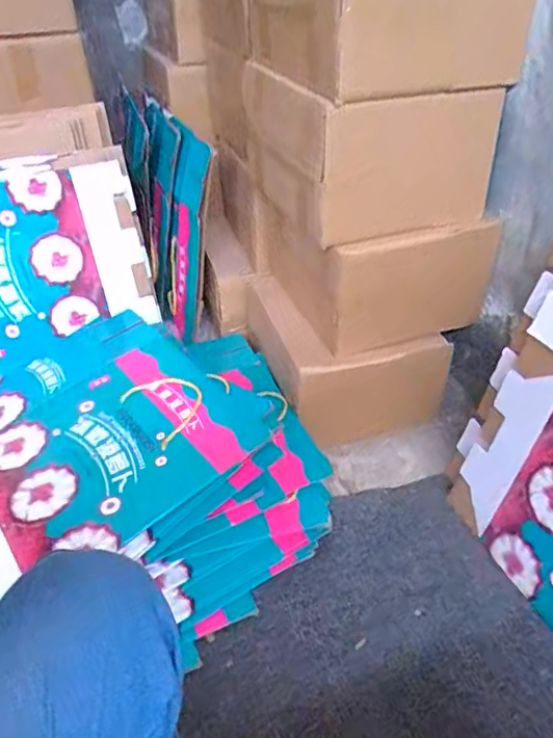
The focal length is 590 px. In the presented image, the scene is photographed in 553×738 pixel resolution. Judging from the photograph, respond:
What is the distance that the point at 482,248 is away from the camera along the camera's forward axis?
993mm

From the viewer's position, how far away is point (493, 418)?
93.2 cm

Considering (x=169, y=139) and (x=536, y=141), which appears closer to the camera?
(x=536, y=141)

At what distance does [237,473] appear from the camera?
0.826 meters

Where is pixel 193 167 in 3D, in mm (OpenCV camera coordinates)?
(-170, -413, 1205)

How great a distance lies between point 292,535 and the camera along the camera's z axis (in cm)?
88.3

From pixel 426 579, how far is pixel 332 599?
0.505 feet

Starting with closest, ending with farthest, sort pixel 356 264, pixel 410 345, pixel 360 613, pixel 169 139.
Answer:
pixel 360 613 < pixel 356 264 < pixel 410 345 < pixel 169 139

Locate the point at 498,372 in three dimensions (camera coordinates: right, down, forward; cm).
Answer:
(34.7, 0.6, 91.9)

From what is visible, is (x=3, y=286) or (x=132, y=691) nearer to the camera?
(x=132, y=691)

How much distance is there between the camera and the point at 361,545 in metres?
0.933

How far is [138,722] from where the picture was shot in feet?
1.235

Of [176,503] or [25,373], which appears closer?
[176,503]

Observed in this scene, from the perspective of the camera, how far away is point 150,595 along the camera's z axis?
0.397 meters

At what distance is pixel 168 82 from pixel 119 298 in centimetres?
49.3

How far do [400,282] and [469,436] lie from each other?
282mm

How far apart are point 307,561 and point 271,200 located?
0.615 m

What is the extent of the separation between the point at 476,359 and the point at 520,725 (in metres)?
0.594

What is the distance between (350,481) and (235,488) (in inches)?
12.70

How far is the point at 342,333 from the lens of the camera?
1.020 metres

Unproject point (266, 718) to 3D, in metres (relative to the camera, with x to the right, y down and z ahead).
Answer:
(-0.012, 0.442, 0.742)

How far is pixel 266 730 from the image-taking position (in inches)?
28.85

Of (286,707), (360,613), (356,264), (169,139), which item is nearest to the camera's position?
(286,707)
